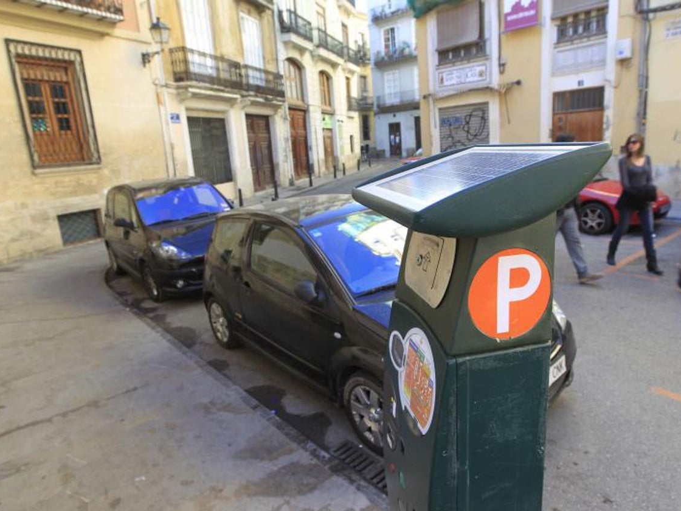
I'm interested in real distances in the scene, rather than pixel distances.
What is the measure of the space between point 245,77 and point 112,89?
685cm

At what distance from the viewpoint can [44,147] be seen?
11.2m

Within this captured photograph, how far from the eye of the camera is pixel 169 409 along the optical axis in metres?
3.63

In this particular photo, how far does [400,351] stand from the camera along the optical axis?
5.61 feet

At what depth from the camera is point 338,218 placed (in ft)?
12.4

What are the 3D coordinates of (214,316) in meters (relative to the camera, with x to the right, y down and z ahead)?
(-1.34, 0.65, 4.92)

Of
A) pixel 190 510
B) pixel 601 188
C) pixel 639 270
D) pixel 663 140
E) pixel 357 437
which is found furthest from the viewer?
pixel 663 140

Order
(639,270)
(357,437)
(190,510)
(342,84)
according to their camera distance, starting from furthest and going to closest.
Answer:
1. (342,84)
2. (639,270)
3. (357,437)
4. (190,510)

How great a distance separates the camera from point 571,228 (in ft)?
18.4

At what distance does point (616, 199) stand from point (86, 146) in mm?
12399

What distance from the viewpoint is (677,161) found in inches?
467

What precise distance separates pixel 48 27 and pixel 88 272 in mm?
6713

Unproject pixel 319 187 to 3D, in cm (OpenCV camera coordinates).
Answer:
(-93, -303, 2060)

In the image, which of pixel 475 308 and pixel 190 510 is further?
pixel 190 510

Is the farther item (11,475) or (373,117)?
(373,117)

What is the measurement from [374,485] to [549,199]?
2145 mm

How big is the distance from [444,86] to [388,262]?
50.3 ft

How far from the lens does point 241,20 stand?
61.6ft

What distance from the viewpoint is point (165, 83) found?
1454 cm

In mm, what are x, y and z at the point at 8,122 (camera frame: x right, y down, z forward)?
(-7385, -2953, 10307)

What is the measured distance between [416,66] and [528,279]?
39.0 metres

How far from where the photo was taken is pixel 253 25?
1977 cm
